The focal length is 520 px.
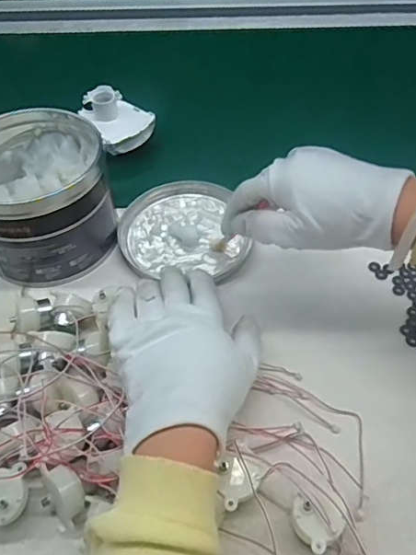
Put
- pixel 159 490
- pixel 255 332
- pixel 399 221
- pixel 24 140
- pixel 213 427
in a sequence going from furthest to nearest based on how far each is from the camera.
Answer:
pixel 24 140, pixel 255 332, pixel 399 221, pixel 213 427, pixel 159 490

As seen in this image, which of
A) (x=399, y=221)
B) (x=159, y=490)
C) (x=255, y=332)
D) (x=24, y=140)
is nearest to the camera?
(x=159, y=490)

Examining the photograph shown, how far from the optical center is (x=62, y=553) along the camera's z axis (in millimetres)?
339

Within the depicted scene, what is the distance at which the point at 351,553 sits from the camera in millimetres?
333

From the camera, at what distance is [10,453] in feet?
1.17

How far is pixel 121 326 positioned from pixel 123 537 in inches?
5.67

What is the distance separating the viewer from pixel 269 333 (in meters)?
0.43

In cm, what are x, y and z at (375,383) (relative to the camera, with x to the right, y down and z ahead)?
(12.9, 8.1, 40.5)

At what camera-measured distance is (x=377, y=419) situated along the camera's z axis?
0.39 meters

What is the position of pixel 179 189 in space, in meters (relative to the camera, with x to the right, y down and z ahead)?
(-0.029, -0.092, 0.533)

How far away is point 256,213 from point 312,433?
0.16m

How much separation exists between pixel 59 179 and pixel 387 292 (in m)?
0.32

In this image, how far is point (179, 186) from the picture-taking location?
53.3 centimetres

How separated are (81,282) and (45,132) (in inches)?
5.89

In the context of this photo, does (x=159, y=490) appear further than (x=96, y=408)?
No

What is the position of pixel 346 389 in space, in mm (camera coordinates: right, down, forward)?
(106, 85, 402)

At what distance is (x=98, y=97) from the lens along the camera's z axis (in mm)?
572

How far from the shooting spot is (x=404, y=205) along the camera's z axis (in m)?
0.34

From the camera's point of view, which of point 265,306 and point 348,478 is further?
point 265,306

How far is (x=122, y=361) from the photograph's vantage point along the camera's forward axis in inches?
14.13

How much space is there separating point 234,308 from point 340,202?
5.37 inches

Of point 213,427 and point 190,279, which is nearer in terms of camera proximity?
point 213,427

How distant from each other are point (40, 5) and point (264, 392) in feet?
2.45
